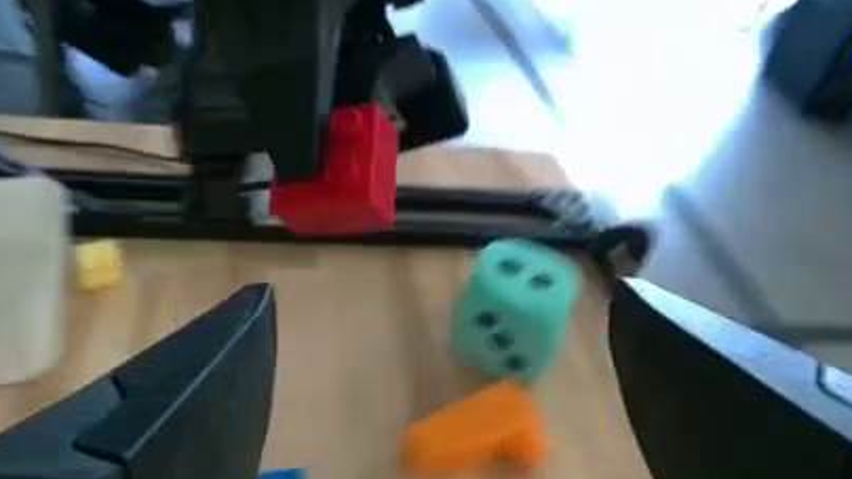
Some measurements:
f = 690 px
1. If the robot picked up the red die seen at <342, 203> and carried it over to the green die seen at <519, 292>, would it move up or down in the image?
down
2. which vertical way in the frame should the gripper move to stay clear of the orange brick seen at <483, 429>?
up
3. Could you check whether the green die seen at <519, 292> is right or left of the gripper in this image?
right
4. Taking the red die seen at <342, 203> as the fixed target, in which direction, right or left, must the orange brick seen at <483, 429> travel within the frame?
left
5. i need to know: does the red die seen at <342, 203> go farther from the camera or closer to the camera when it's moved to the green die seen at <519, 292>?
farther
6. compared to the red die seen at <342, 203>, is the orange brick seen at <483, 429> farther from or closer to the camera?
farther
